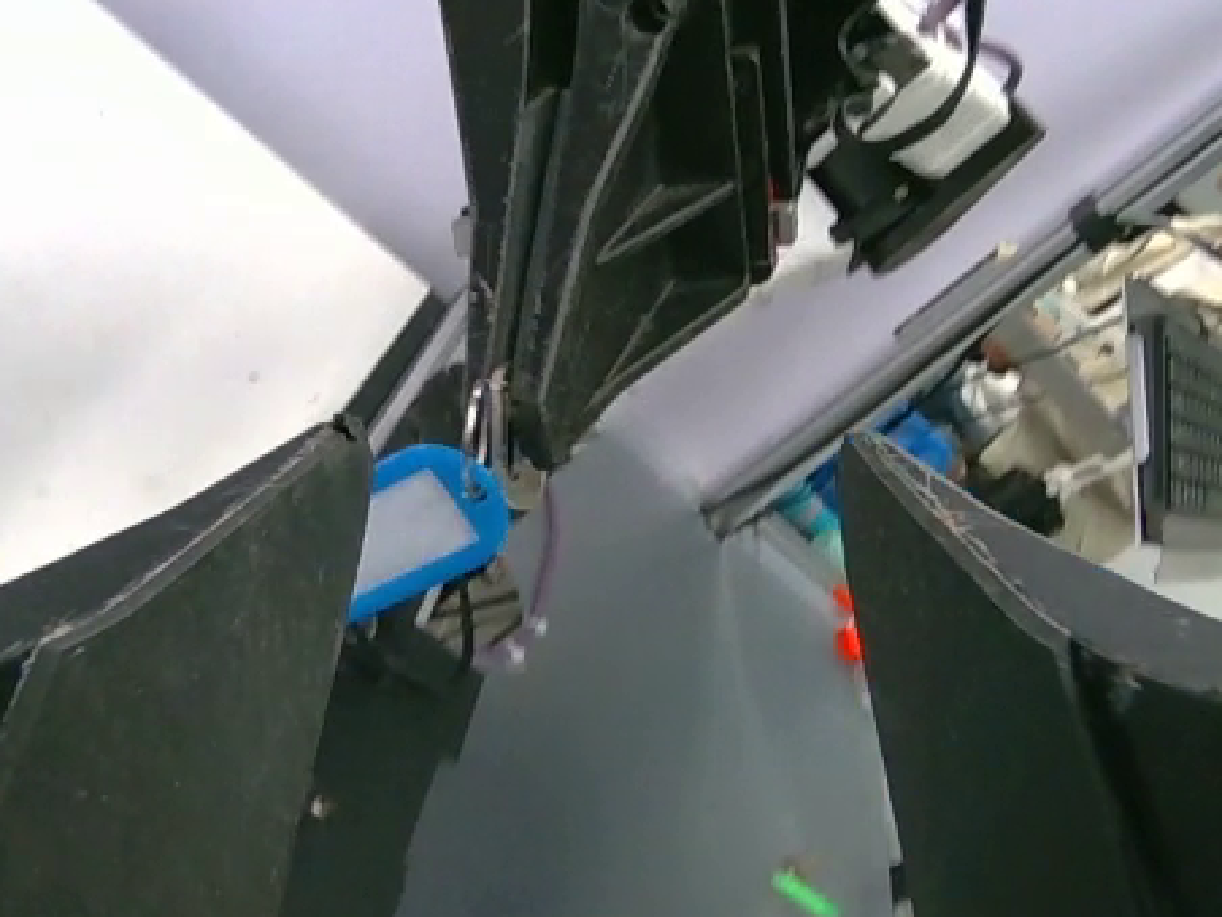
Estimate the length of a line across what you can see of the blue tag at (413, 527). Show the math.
Actual span ≈ 2.1 cm
Edges: (384, 461), (439, 584)
Span in the image = sqrt((439 - 384)^2 + (584 - 461)^2) = 135 px
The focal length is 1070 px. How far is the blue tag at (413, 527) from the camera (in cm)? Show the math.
Distance = focal length * actual span / span in the image = 1070 * 2.1 / 135 = 16.6 cm
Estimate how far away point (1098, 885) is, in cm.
6.7
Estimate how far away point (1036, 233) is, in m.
0.793
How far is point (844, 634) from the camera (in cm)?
96.2
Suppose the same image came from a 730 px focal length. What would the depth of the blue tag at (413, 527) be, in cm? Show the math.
Distance = focal length * actual span / span in the image = 730 * 2.1 / 135 = 11.4 cm
